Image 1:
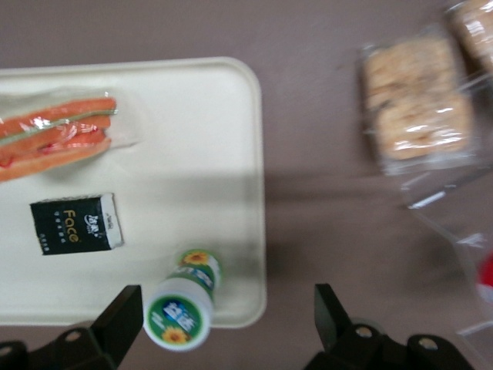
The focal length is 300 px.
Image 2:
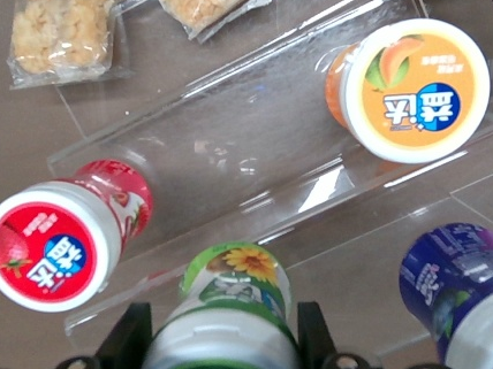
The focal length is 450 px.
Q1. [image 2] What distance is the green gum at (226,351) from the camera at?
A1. 11.7 cm.

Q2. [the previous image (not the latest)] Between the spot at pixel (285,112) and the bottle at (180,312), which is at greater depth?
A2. The spot at pixel (285,112).

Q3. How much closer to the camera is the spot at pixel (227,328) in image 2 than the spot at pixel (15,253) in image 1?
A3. 19.5 cm.

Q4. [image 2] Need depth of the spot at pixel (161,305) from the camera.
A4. 23.7 cm.

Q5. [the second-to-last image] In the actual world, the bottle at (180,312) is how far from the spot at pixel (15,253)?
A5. 22.3 cm.

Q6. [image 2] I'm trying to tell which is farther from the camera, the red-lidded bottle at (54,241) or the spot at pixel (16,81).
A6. The spot at pixel (16,81).

